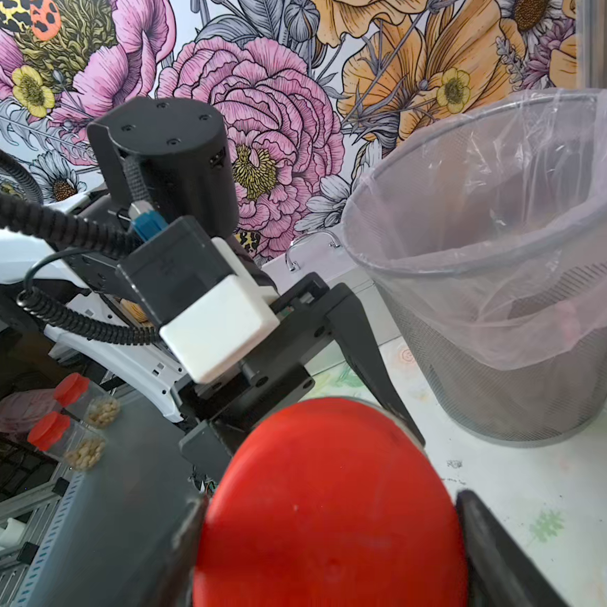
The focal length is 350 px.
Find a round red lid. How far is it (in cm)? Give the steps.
Position in the image: (332, 523)
Edge pixels: (211, 502), (451, 501)
Size in pixels = √((451 − 211)² + (502 − 501)²) = 240 px
Real size ≈ 5.6 cm
Depth = focal length × real size ÷ size in pixels = 350 × 5.6 ÷ 240 = 8.2 cm
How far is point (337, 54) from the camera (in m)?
0.55
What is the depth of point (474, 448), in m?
0.44
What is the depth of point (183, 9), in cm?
50.4
